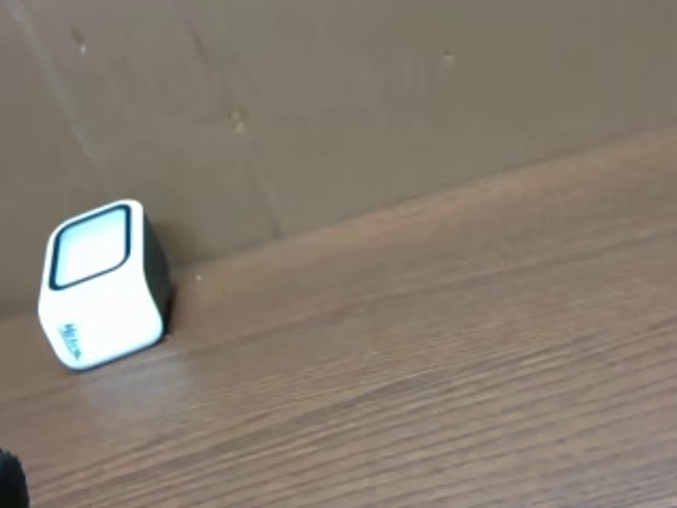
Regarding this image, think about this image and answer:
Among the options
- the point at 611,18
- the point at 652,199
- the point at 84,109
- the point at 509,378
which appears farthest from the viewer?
the point at 84,109

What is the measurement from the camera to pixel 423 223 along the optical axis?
1.937 ft

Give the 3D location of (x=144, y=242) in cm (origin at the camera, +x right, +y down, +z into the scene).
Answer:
(-16.0, -1.0, 57.7)

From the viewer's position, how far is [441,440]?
36.3cm

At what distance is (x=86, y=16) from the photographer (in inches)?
23.13

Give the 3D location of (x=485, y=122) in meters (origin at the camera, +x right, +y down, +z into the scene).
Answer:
(0.129, -0.115, 0.598)

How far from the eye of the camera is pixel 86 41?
598mm

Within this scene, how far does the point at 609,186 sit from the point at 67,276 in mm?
439

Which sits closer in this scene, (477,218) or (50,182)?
(477,218)

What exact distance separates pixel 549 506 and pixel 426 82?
382 mm

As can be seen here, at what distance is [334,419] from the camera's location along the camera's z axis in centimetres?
40.9

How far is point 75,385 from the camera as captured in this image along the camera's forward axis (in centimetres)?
55.3

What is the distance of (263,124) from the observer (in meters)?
0.619

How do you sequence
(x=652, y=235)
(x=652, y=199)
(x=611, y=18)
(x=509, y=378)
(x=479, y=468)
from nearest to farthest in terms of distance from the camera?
(x=479, y=468)
(x=509, y=378)
(x=652, y=235)
(x=652, y=199)
(x=611, y=18)

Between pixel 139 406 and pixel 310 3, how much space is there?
34.2 centimetres

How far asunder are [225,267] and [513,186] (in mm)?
273

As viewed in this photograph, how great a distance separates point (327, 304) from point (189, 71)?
0.244 meters

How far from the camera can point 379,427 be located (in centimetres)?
38.8

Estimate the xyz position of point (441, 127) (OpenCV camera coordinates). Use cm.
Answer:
(9.1, -11.2, 60.4)

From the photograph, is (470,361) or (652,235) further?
(652,235)

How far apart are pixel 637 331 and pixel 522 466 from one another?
110mm

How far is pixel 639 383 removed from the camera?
1.142ft

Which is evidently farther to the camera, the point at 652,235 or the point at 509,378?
the point at 652,235
